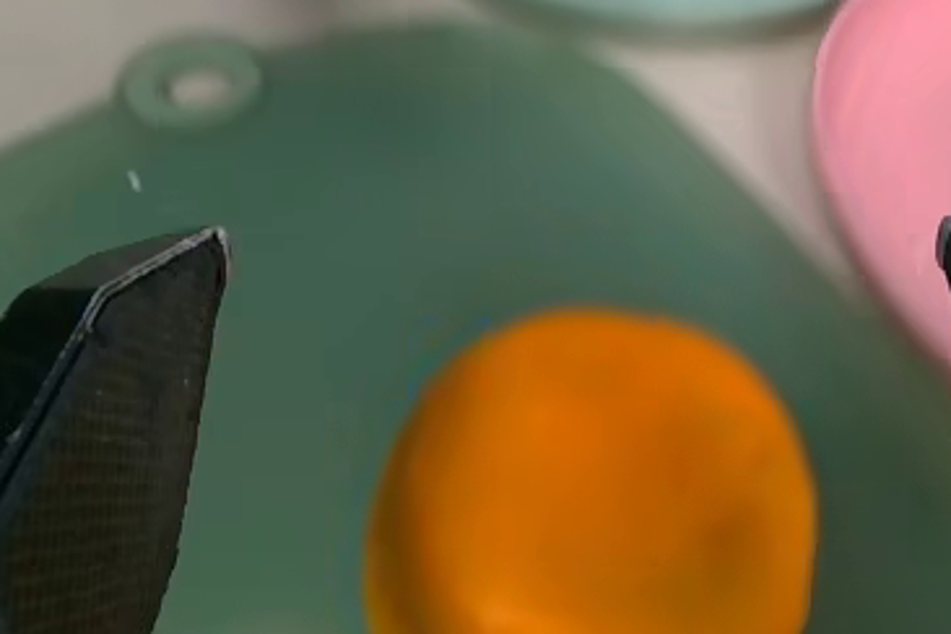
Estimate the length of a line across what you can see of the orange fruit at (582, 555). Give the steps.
Actual size ≈ 6.7 cm
Edges: (367, 534), (812, 579)
Apparent size = √((812 − 367)² + (579 − 534)²) = 447 px
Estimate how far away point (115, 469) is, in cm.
7.3
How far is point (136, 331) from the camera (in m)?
0.08
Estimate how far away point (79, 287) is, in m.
0.08
